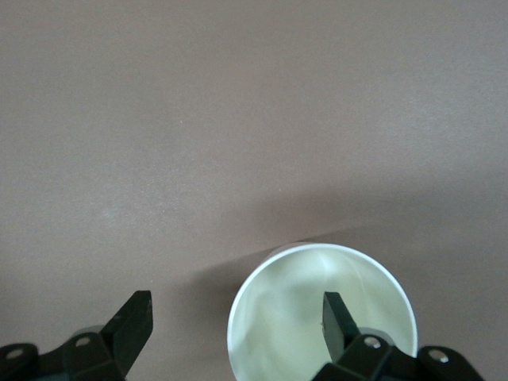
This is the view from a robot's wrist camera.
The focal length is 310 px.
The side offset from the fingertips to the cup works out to 2.2 cm right.
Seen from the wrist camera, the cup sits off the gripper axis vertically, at 3.0 cm down.
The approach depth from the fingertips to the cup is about 2.2 cm.
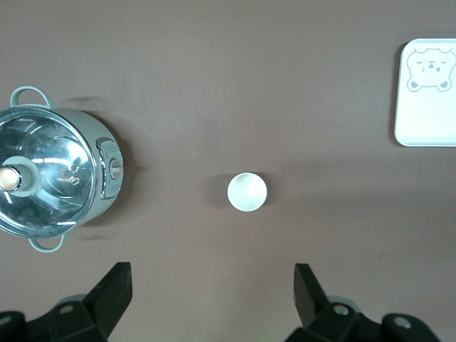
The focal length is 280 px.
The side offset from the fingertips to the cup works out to 4.6 cm right.
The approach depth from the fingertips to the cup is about 42.5 cm.
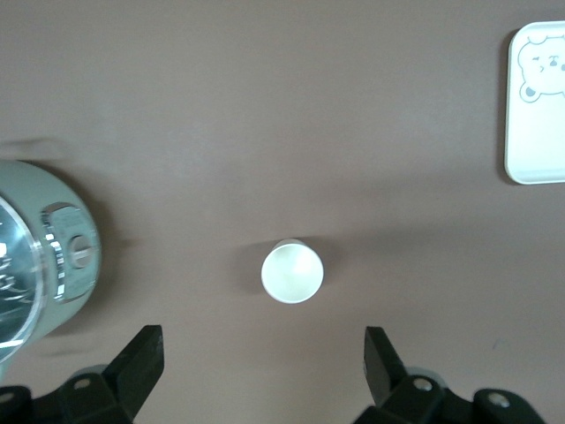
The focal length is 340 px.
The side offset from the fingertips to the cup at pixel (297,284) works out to 2.5 cm right.
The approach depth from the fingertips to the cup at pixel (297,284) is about 28.6 cm.
